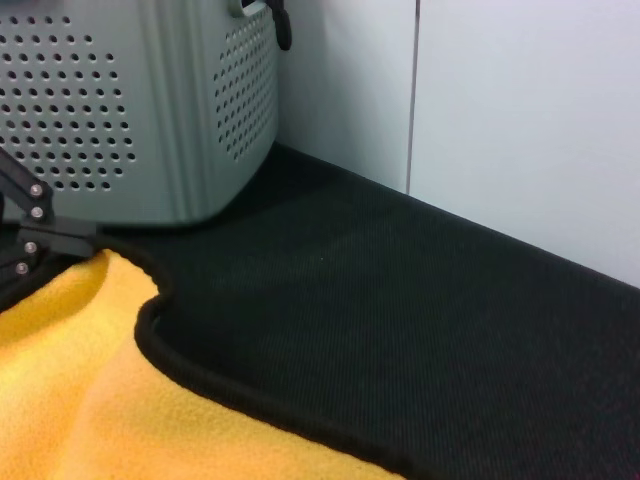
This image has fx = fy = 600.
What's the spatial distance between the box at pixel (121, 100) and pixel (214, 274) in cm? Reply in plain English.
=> roughly 11.5 centimetres
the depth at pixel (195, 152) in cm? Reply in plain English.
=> Pixel (195, 152) sits about 39.0 centimetres away.
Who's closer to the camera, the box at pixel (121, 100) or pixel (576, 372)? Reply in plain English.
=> Pixel (576, 372) is nearer the lens.
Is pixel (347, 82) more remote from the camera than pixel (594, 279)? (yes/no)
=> Yes
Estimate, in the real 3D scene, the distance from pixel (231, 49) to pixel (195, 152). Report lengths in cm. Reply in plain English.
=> I'd say 7.3 centimetres.
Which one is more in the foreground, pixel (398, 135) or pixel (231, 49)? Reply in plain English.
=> It's pixel (231, 49).
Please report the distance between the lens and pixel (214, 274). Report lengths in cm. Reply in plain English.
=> I'd say 37.2 centimetres.
